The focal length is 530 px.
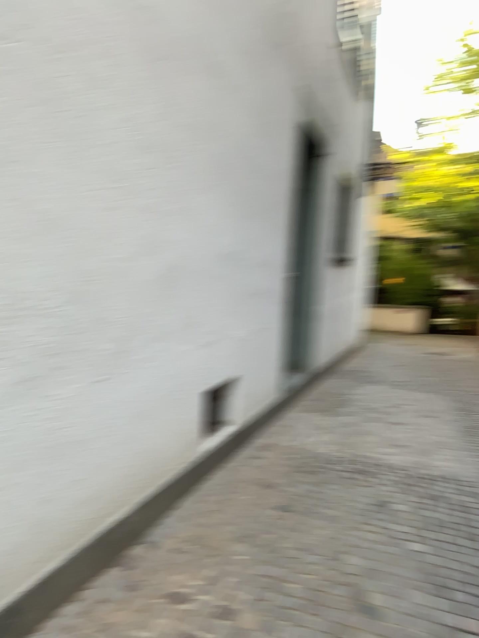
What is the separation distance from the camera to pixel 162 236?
2205 millimetres

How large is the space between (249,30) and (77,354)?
1.92m

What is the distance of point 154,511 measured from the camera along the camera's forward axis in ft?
8.52

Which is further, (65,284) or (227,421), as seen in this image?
(227,421)

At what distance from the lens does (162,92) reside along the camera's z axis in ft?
7.09

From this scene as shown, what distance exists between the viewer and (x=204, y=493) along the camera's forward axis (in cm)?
317

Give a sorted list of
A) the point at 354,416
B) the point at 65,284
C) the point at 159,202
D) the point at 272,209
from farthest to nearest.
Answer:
the point at 354,416, the point at 272,209, the point at 159,202, the point at 65,284

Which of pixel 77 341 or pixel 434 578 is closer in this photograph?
pixel 77 341

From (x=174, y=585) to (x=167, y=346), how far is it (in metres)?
0.98

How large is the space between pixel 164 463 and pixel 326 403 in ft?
8.89

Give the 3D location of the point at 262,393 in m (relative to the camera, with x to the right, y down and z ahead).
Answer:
(0.17, 0.58, 3.80)

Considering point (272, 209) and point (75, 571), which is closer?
point (75, 571)

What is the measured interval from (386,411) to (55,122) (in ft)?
12.6

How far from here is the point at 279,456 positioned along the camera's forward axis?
3.89 meters

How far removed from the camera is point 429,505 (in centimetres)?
330

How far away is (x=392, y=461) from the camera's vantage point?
157 inches

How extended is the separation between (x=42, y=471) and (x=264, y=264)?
1855 mm

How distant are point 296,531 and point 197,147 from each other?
1988mm

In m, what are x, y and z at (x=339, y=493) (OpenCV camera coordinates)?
(0.63, 1.14, 3.34)

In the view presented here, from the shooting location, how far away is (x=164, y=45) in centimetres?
219

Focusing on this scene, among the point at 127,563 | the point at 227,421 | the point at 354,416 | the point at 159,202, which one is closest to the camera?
the point at 159,202

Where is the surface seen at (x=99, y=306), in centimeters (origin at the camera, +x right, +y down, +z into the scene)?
(-55, -2, 210)

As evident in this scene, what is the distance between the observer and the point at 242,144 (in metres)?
2.82
